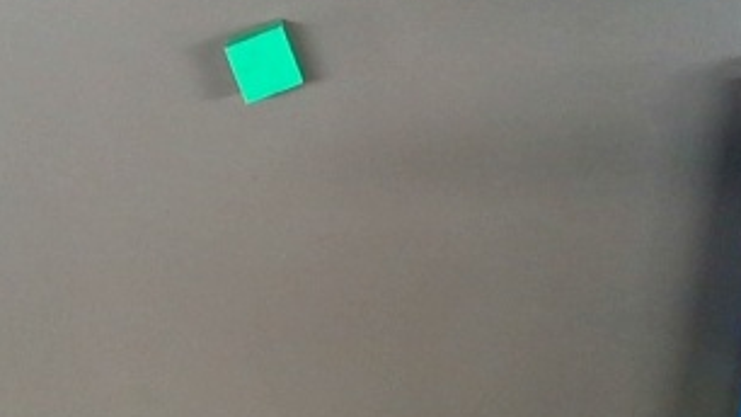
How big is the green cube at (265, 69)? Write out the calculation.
Physical size ≈ 3.8 cm
Edges: (253, 32), (274, 94)
Size in the image = √((274 - 253)² + (94 - 32)²) = 65 px
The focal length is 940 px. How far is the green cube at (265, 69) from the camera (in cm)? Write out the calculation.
Depth = focal length · physical size / size in the image = 940 · 3.8 / 65 = 55.0 cm
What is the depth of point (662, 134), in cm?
56.1
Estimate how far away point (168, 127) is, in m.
0.577
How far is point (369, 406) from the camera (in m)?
0.623
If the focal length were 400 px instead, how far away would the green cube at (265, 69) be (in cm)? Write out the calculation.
Depth = focal length · physical size / size in the image = 400 · 3.8 / 65 = 23.4 cm
